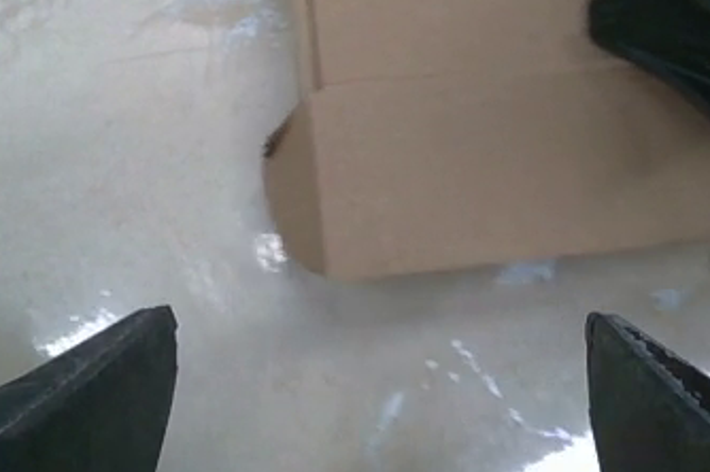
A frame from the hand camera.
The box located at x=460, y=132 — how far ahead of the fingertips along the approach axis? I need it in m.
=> 0.073 m
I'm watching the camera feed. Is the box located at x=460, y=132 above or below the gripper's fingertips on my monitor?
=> above
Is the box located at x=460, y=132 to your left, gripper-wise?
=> no
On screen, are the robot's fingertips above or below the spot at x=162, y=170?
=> below
